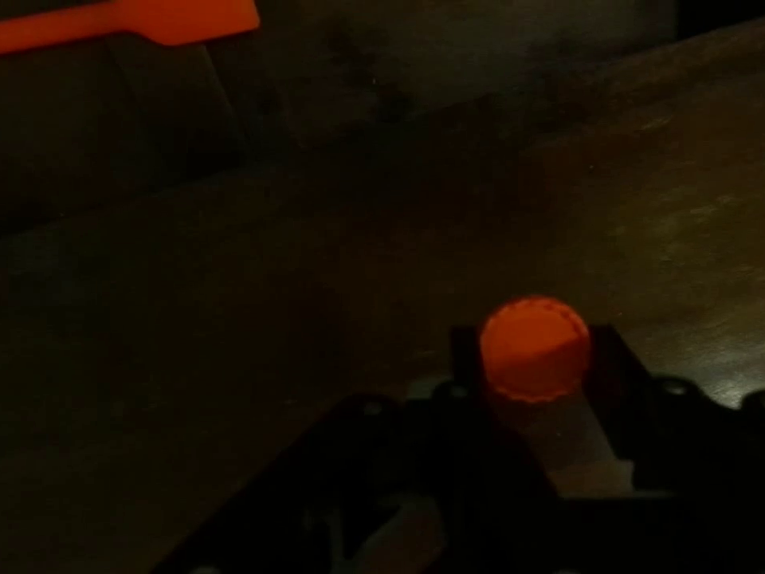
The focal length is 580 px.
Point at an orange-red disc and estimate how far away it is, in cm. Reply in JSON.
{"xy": [533, 340], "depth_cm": 16.5}
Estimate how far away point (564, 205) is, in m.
0.346
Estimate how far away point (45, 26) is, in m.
0.410
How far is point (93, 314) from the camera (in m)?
0.345
